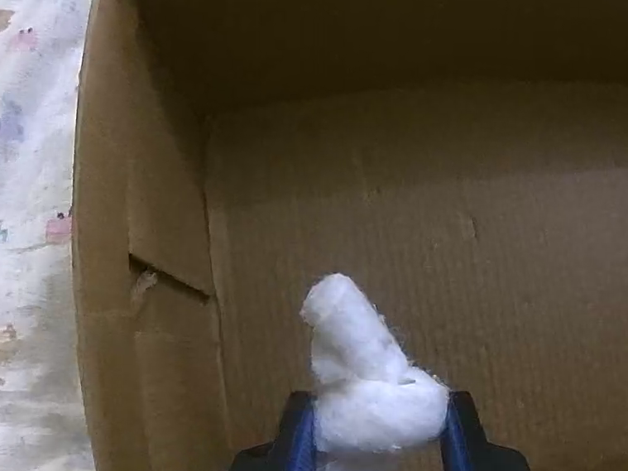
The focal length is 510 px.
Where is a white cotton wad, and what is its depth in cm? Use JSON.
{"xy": [378, 405], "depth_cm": 10.4}
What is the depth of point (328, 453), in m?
0.107
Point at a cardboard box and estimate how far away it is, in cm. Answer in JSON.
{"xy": [576, 143], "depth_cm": 21.2}
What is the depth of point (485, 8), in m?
0.159
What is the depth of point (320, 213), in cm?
19.9
